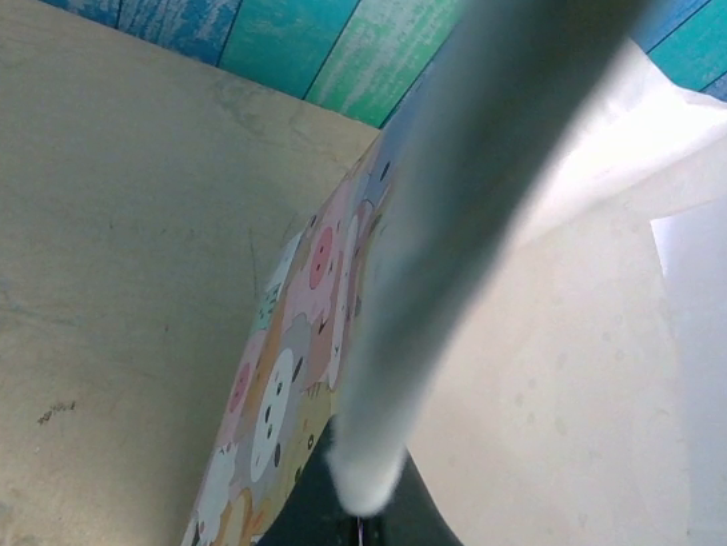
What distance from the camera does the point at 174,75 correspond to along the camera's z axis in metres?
0.467

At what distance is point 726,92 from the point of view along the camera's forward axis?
1.863ft

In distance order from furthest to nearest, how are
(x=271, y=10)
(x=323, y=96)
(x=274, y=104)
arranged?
(x=323, y=96), (x=274, y=104), (x=271, y=10)

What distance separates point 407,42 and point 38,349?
0.411m

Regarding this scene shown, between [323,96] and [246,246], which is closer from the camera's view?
[246,246]

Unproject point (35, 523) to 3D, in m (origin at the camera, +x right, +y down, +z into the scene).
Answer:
(-0.182, 0.139, 0.287)

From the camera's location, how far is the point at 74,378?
0.326 metres

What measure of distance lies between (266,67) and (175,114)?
11.8 cm

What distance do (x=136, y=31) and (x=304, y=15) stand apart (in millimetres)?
160

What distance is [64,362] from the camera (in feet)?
1.074

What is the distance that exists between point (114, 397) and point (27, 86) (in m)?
0.253

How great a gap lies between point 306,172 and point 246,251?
0.365ft

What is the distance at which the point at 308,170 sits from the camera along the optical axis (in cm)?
49.8

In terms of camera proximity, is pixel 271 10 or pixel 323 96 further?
pixel 323 96

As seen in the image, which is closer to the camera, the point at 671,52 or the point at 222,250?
the point at 222,250

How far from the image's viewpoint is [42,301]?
0.336 m

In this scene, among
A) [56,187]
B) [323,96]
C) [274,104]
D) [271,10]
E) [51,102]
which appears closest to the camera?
[56,187]

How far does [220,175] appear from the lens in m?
0.446

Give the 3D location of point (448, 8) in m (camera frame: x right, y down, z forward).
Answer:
(0.079, -0.244, 0.474)

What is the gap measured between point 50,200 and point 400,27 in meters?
0.340

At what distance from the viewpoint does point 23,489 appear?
0.954 feet

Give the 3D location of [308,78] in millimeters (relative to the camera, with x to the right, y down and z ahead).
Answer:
(-57, -202, 534)

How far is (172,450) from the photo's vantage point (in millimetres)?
338
